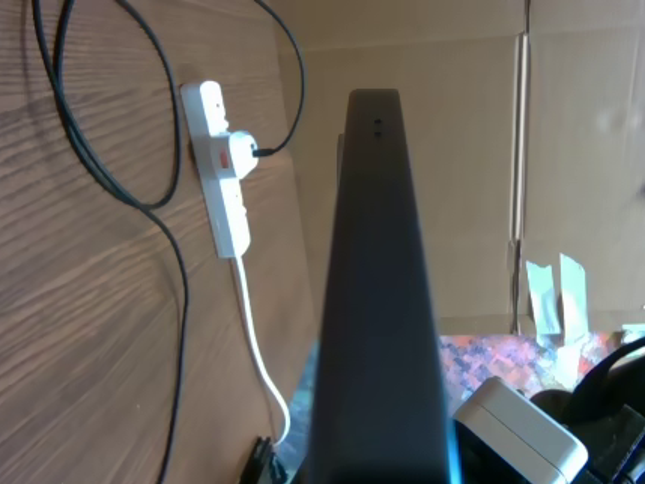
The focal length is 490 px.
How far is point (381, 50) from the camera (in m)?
0.876
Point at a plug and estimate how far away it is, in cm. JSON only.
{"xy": [224, 158], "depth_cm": 54.5}
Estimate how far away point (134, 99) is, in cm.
44.8
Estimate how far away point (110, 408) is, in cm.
39.6
